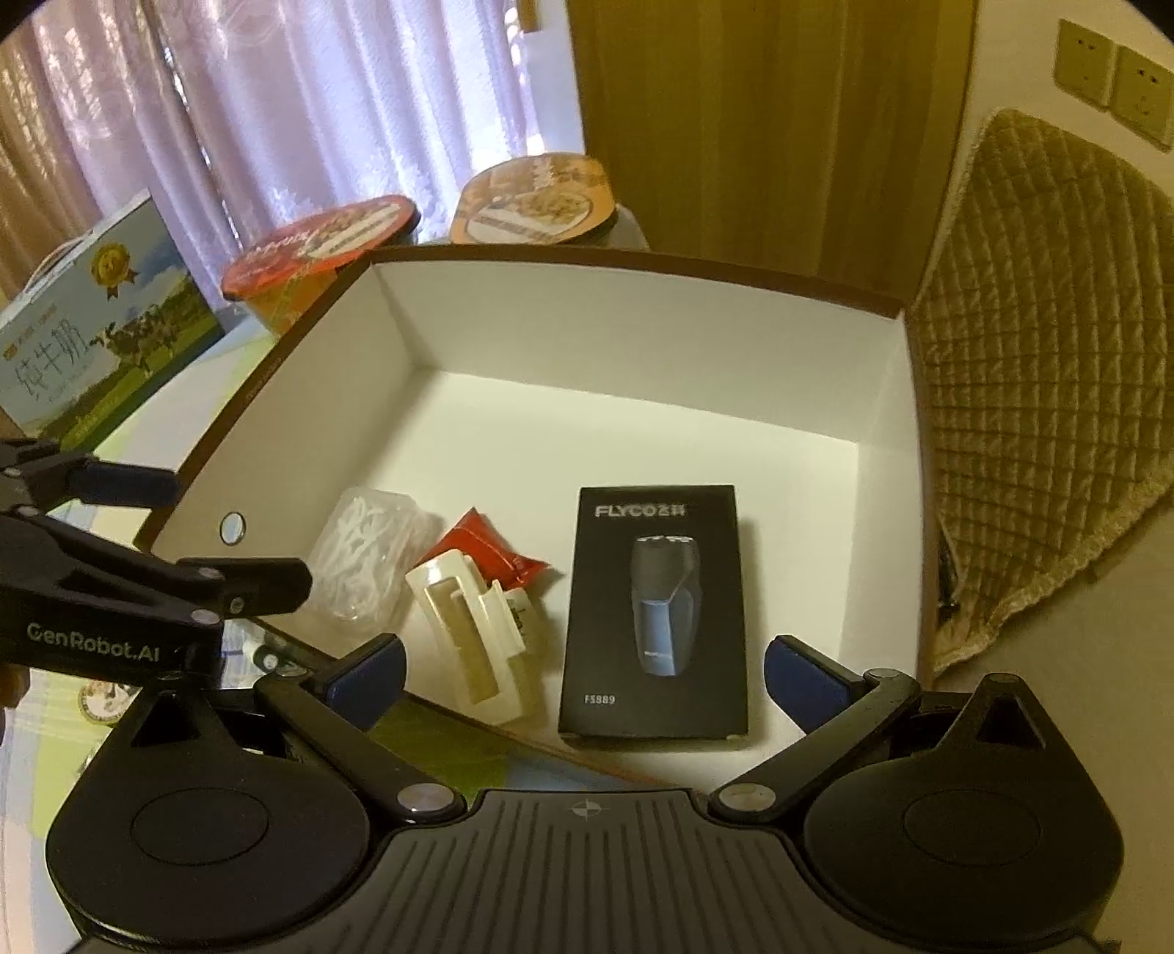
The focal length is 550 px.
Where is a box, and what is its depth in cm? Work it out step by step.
Position in the image: (654, 664)
Endpoints: (569, 612), (742, 612)
Apparent size = 742 − 569 = 173 px
True size ≈ 7.6 cm
Depth = focal length × true size / apparent size = 550 × 7.6 / 173 = 24.2 cm
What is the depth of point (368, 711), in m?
0.103
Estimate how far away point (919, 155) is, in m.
0.499
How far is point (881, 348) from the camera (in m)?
0.257
